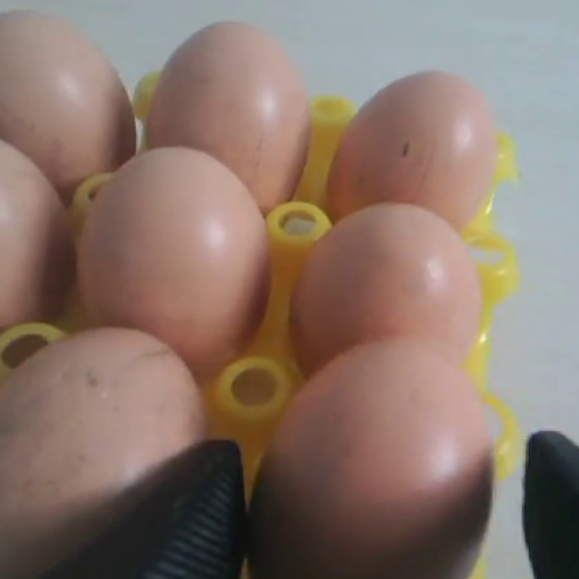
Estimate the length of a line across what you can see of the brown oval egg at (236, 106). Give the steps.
Real size: about 3.9 cm
Endpoints: (166, 64), (307, 148)
Size in pixels = sqrt((307 - 166)^2 + (148 - 64)^2) = 164 px
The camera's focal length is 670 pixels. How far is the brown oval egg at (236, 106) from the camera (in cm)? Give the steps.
Distance = focal length * real size / size in pixels = 670 * 3.9 / 164 = 15.9 cm
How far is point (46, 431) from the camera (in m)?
0.105
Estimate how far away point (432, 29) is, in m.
0.301
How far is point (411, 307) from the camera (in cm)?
12.7
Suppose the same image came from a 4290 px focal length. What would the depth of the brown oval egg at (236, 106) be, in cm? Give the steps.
Distance = focal length * real size / size in pixels = 4290 * 3.9 / 164 = 102.0 cm
